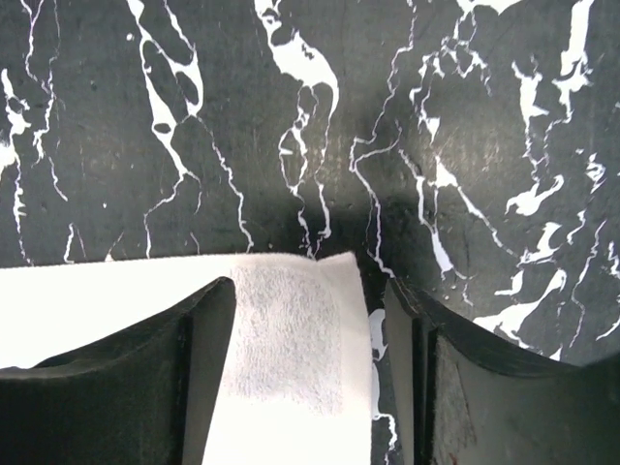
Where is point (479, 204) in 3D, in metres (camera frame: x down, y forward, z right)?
(-0.011, 0.162, 0.067)

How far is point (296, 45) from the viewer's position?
16.2 cm

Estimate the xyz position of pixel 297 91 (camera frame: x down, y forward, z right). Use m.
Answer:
(-0.055, 0.165, -0.004)

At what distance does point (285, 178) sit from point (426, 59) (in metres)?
0.07

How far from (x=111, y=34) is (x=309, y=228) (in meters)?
0.11

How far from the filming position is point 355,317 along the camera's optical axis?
17.9 cm

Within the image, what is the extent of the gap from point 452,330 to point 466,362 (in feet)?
0.07

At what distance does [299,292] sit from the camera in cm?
18.1

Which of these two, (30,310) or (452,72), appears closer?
(452,72)

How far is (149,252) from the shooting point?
0.19 metres

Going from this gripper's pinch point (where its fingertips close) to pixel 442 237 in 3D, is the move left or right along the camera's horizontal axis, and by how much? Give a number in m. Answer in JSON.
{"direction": "right", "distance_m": 0.054}

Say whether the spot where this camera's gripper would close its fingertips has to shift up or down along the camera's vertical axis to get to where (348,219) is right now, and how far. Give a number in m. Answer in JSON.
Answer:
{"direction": "up", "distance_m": 0.024}

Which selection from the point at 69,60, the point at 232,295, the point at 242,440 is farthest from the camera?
the point at 242,440

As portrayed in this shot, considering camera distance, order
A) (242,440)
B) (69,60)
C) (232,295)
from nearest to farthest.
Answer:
(232,295) < (69,60) < (242,440)

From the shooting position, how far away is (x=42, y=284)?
200 millimetres

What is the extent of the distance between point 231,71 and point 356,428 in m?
0.16

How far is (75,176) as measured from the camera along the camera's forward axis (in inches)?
7.39

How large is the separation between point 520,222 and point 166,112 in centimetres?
15.0

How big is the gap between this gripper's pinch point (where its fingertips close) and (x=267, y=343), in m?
0.05

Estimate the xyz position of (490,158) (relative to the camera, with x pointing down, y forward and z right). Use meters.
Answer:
(-0.029, 0.158, 0.070)

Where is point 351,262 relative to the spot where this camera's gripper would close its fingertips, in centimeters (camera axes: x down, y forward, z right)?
(-0.6, 2.5, 1.8)

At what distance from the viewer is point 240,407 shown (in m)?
0.20

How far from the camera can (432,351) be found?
0.08 metres

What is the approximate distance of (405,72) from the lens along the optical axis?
15.7 cm

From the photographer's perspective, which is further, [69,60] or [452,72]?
[69,60]

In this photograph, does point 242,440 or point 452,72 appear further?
point 242,440

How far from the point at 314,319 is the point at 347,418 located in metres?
0.05
